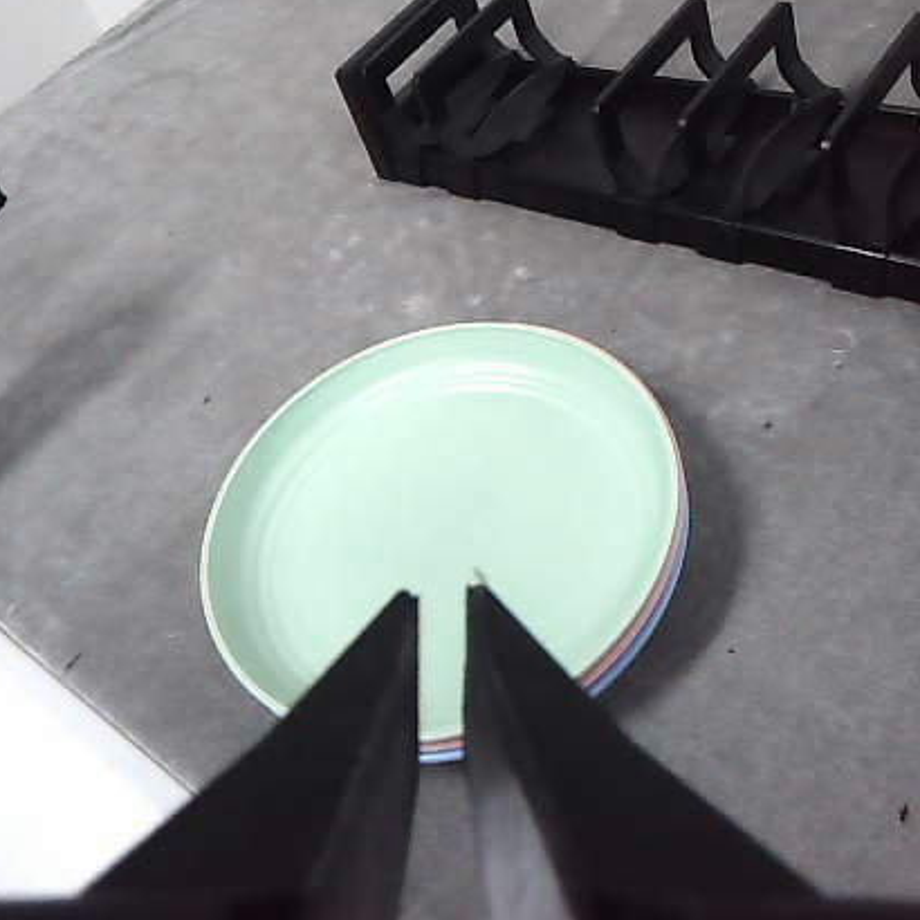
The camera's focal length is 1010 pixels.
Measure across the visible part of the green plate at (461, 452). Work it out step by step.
Physical size ≈ 20.2 cm
Edge pixels: (217, 647), (670, 428)
Apparent size = √((670 - 217)² + (647 - 428)²) = 503 px
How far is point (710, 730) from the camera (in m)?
0.357
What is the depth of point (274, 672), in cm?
40.8
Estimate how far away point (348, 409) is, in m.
0.489
